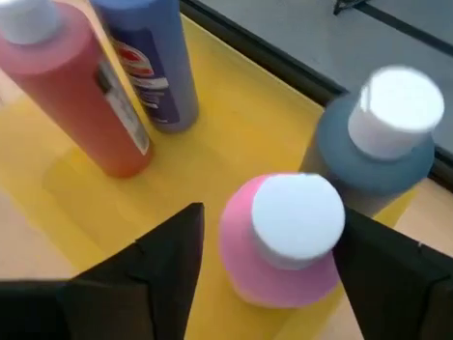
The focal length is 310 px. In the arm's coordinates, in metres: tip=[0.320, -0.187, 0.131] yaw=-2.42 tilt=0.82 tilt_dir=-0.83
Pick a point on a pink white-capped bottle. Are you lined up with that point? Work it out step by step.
Pink white-capped bottle: at (285, 224)
Spot straight below the gripper: (270, 217)
Error right in the image ≈ 0.003 m
Error up in the image ≈ -0.008 m
Image right, in the arm's axes = (cos(yaw), sin(yaw)) = (cos(-2.42), sin(-2.42)) = (-0.751, -0.661)
Image up, in the arm's axes = (-sin(yaw), cos(yaw)) = (0.661, -0.751)
Move = error right * image right + error up * image up = 0.003 * (-0.751, -0.661) + (-0.008) * (0.661, -0.751) = (-0.008, 0.004) m
Goal = tip + move = (0.320, -0.187) + (-0.008, 0.004) = (0.312, -0.183) m
Distance to move = sqrt((-0.008)^2 + 0.004^2) = 0.009 m
Lined up (within 0.02 m)? 0.009 < 0.02, so yes
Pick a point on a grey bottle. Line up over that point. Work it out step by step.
Grey bottle: at (386, 137)
Spot straight below the gripper: (270, 217)
Error right in the image ≈ 0.042 m
Error up in the image ≈ 0.025 m
Image right, in the arm's axes = (cos(yaw), sin(yaw)) = (cos(-2.42), sin(-2.42)) = (-0.751, -0.661)
Image up, in the arm's axes = (-sin(yaw), cos(yaw)) = (0.661, -0.751)
Move = error right * image right + error up * image up = 0.042 * (-0.751, -0.661) + 0.025 * (0.661, -0.751) = (-0.015, -0.047) m
Goal = tip + move = (0.320, -0.187) + (-0.015, -0.047) = (0.305, -0.234) m
Distance to move = sqrt((-0.015)^2 + (-0.047)^2) = 0.049 m
Lined up to begin with (within 0.02 m)? 0.049 >= 0.02, so no
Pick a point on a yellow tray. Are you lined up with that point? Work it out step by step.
Yellow tray: at (221, 137)
Spot straight below the gripper: (270, 217)
Error right in the image ≈ -0.031 m
Error up in the image ≈ 0.118 m
Image right, in the arm's axes = (cos(yaw), sin(yaw)) = (cos(-2.42), sin(-2.42)) = (-0.751, -0.661)
Image up, in the arm's axes = (-sin(yaw), cos(yaw)) = (0.661, -0.751)
Move = error right * image right + error up * image up = -0.031 * (-0.751, -0.661) + 0.118 * (0.661, -0.751) = (0.101, -0.068) m
Goal = tip + move = (0.320, -0.187) + (0.101, -0.068) = (0.421, -0.255) m
Distance to move = sqrt(0.101^2 + (-0.068)^2) = 0.122 m
Lined up (within 0.02 m)? 0.122 >= 0.02, so no
